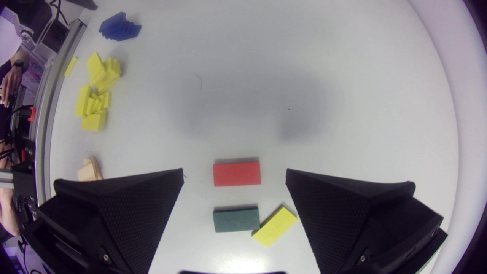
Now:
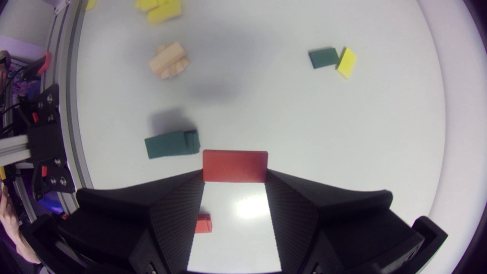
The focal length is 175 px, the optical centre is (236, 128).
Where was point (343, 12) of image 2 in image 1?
[310, 137]
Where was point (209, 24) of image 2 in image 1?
[121, 147]
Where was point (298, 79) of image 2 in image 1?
[192, 235]
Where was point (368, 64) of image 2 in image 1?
hidden
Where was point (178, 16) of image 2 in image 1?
[104, 126]
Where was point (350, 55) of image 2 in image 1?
[285, 218]
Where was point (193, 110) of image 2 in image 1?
hidden
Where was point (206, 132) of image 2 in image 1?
hidden
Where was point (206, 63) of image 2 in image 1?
hidden
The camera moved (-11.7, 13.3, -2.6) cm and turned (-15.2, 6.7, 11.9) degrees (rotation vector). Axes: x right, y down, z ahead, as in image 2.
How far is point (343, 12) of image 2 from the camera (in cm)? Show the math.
In image 1: (310, 137)
Lens distortion: too large to triangulate
Estimated depth ≈ 18.5 cm
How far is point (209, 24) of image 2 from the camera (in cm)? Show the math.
In image 1: (121, 147)
Lens distortion: too large to triangulate
Estimated depth ≈ 18.2 cm
